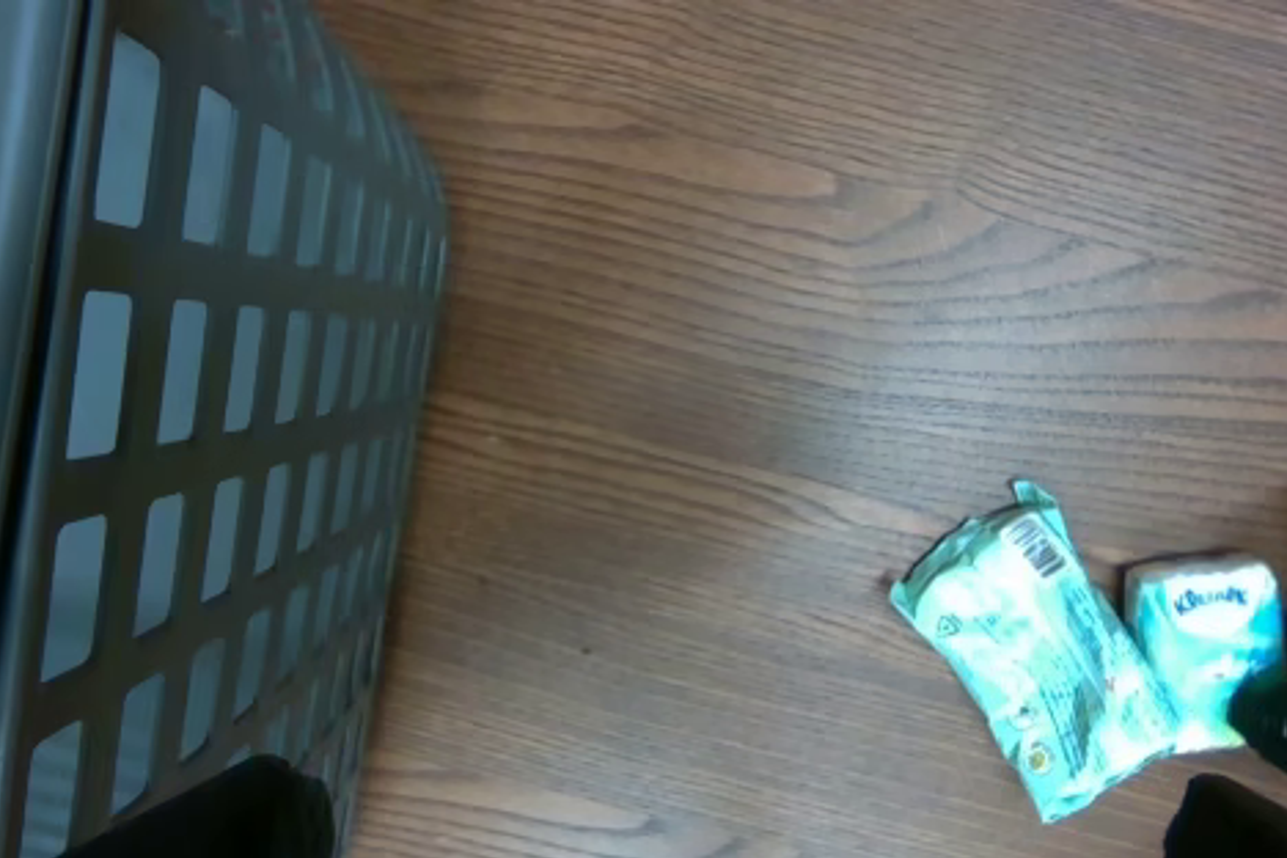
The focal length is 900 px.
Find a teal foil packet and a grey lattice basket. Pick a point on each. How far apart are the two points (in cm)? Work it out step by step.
Teal foil packet: at (996, 595), depth ≈ 35.7 cm
Grey lattice basket: at (202, 416), depth ≈ 16.7 cm
Gap across the image ≈ 21.0 cm
Depth gap = 35.7 − 16.7 = 19.0 cm
Straight-line distance = √(gap across the image² + depth gap²) = √(21.0² + 19.0²) = 28.3 cm
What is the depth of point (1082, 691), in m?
0.355
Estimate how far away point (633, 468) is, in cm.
37.5
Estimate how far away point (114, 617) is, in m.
0.149
